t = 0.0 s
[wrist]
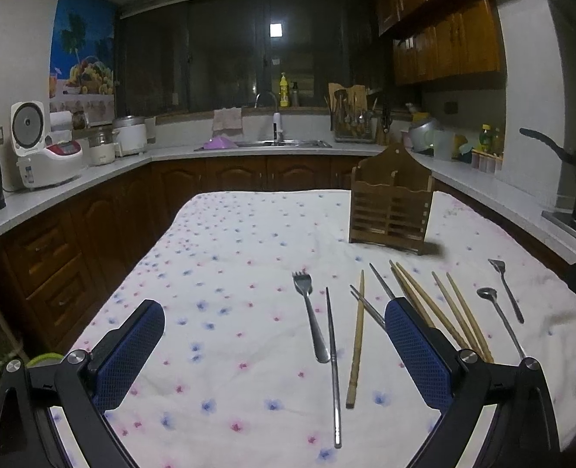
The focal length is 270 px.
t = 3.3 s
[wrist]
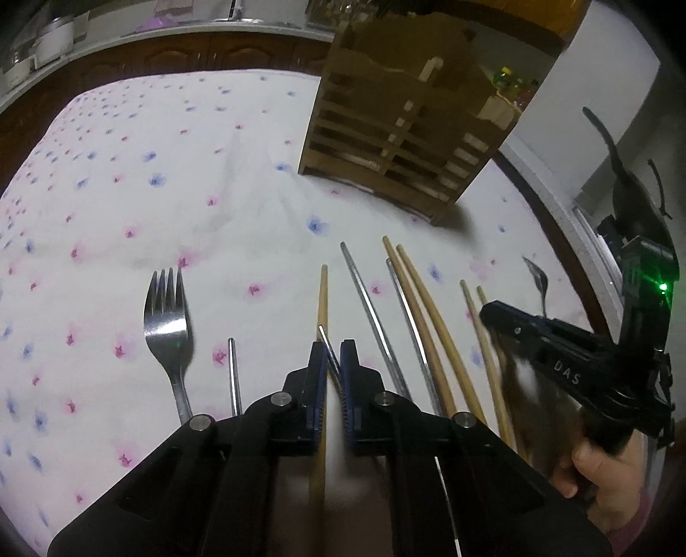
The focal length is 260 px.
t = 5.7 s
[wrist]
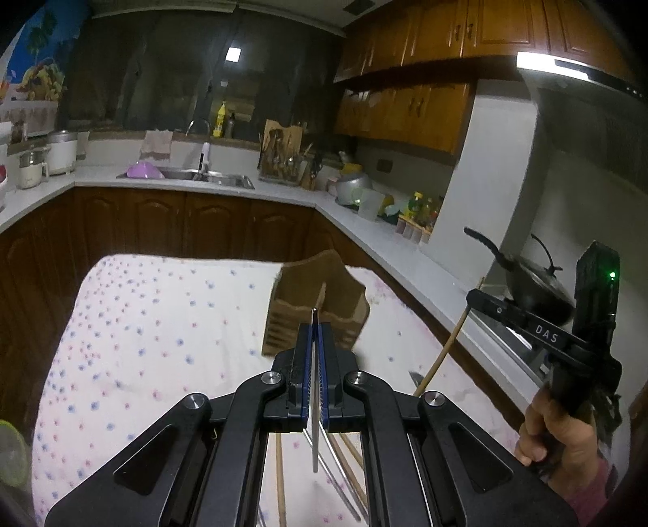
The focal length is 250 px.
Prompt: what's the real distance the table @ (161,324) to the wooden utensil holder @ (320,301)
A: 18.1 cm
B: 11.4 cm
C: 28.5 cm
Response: C: 28.5 cm

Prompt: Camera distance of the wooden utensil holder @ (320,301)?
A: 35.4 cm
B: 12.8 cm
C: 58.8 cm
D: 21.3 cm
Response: A: 35.4 cm

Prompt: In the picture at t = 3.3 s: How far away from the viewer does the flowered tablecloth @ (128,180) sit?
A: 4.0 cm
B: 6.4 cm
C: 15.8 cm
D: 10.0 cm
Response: C: 15.8 cm

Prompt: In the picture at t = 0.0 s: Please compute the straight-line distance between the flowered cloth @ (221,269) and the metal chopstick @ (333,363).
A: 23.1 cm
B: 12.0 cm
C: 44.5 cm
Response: A: 23.1 cm

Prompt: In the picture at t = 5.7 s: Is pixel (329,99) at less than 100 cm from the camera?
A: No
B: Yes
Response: A: No

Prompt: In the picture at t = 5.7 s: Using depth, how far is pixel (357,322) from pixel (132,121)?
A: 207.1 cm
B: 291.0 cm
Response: A: 207.1 cm

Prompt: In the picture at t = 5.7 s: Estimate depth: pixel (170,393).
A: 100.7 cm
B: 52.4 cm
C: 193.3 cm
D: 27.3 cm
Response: D: 27.3 cm

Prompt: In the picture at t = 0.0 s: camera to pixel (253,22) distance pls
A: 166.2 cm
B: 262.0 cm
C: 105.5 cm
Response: A: 166.2 cm

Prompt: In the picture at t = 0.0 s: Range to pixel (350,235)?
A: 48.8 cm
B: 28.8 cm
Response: A: 48.8 cm

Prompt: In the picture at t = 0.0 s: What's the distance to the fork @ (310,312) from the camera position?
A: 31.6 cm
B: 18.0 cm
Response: A: 31.6 cm

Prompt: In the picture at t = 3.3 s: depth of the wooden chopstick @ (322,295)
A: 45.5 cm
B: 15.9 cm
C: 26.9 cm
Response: B: 15.9 cm

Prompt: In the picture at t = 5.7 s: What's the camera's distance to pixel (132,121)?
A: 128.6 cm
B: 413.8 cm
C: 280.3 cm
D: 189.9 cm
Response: A: 128.6 cm

